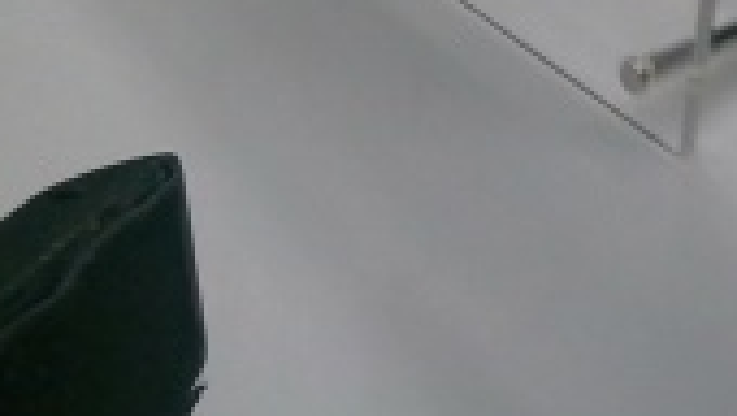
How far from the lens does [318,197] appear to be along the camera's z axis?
221mm

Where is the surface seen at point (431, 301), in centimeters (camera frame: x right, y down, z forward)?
(1.3, 1.8, 19.2)

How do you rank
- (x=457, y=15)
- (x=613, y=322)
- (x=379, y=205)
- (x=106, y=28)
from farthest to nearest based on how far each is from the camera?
(x=106, y=28), (x=457, y=15), (x=379, y=205), (x=613, y=322)

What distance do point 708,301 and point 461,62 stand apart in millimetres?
96

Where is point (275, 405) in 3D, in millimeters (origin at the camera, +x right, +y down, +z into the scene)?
(-16, 36, 187)

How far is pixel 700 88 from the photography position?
20.4 cm

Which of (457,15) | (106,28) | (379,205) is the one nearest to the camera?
(379,205)

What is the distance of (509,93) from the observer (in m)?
0.226

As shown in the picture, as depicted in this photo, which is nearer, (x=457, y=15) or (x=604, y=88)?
(x=604, y=88)

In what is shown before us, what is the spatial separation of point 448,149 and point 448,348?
0.176ft

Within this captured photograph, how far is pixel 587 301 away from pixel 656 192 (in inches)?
1.19

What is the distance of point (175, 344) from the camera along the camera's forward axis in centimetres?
8.8

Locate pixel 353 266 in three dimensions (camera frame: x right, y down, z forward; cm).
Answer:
(-0.2, 1.2, 20.4)

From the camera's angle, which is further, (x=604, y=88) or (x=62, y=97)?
(x=62, y=97)

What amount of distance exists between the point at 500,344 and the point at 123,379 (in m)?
0.109

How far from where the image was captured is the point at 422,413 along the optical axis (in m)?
0.175

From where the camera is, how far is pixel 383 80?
9.54 inches

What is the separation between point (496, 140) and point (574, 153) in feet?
0.064

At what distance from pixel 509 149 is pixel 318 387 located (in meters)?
0.067

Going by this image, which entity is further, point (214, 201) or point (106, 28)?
point (106, 28)

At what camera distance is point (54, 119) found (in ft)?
0.881

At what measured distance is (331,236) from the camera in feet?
0.693

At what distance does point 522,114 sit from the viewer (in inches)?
8.66
